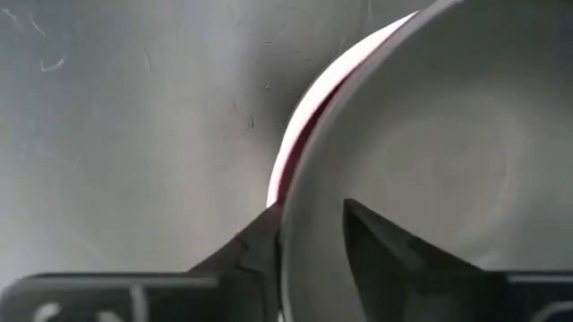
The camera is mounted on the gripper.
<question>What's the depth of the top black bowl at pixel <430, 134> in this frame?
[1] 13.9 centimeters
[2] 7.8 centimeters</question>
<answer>[1] 13.9 centimeters</answer>
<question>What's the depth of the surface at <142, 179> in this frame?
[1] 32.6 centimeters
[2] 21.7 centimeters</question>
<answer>[2] 21.7 centimeters</answer>
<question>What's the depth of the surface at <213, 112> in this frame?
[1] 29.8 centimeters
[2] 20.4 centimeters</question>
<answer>[2] 20.4 centimeters</answer>
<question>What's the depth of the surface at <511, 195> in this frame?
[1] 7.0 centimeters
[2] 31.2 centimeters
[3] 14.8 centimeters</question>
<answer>[3] 14.8 centimeters</answer>
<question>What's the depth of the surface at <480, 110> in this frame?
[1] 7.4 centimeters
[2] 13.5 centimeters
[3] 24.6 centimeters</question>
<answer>[2] 13.5 centimeters</answer>
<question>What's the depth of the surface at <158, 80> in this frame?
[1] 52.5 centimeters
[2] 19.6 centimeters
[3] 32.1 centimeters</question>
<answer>[2] 19.6 centimeters</answer>
